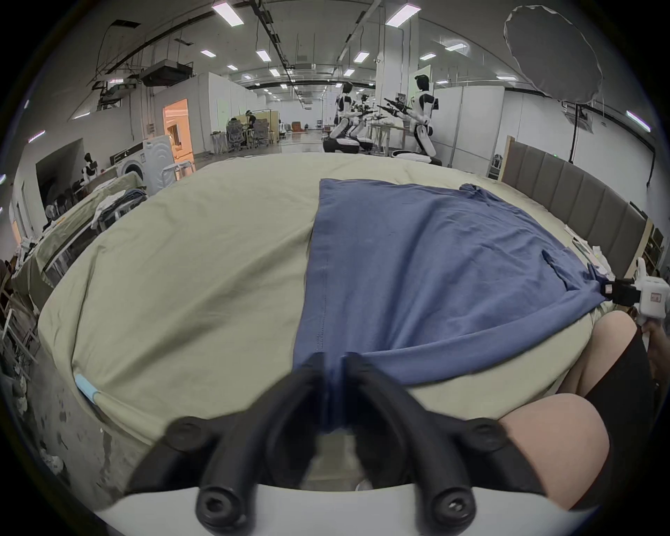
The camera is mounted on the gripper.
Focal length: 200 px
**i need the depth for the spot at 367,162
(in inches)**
29 inches

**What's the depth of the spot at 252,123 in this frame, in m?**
4.93 meters

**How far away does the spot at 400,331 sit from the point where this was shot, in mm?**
148 millimeters

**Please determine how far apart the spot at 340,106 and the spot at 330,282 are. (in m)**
4.16 meters

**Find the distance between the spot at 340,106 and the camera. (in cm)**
295 centimeters

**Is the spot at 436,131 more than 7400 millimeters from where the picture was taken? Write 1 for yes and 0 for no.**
0

